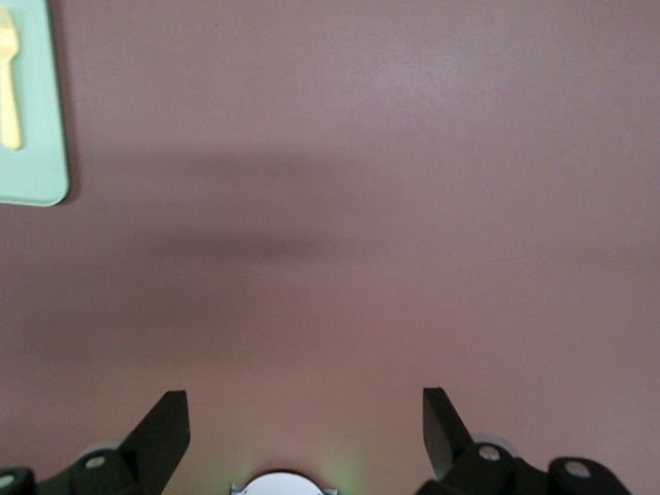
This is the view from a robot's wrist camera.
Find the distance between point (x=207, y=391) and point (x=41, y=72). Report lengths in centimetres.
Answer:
47.7
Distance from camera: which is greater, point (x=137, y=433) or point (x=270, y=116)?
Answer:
point (x=270, y=116)
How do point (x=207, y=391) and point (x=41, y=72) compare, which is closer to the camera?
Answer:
point (x=41, y=72)
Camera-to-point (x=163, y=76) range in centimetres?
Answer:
46.7
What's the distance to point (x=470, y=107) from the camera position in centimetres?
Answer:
47.2
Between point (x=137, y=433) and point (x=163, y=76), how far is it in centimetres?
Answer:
45.8
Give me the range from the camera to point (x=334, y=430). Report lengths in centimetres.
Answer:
63.3
